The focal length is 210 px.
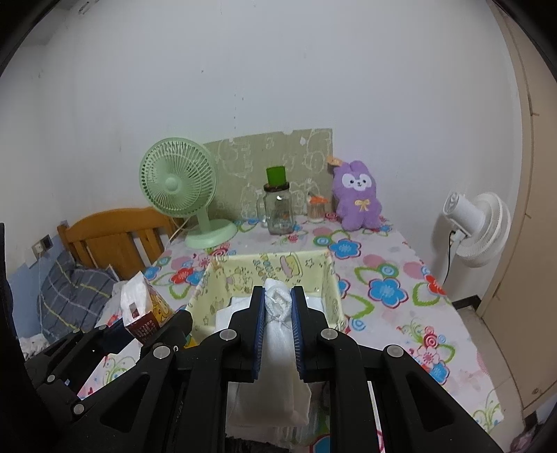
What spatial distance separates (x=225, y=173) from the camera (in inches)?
26.87

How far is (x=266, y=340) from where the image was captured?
3.95 inches

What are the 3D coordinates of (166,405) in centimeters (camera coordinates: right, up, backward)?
(-3.3, -5.0, -4.3)

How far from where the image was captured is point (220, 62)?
49.2 cm

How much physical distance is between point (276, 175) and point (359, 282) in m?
0.336

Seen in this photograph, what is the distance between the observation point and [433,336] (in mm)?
247

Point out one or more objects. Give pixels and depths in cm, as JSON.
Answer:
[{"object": "yellow fabric bin", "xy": [244, 275], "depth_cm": 36.0}]

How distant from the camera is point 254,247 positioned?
0.570 meters

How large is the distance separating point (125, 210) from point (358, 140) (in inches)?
35.98

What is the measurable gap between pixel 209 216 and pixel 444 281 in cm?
95.1

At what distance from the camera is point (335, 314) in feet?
0.750

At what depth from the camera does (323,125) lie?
590mm

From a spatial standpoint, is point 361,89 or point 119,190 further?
point 119,190

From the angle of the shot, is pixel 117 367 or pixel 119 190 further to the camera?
pixel 119 190

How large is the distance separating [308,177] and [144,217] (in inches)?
25.04

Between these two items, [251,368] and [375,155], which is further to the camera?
[375,155]

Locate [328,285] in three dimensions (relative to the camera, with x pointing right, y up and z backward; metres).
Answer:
(0.071, -0.065, -0.287)

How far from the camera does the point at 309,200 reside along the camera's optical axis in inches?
25.09
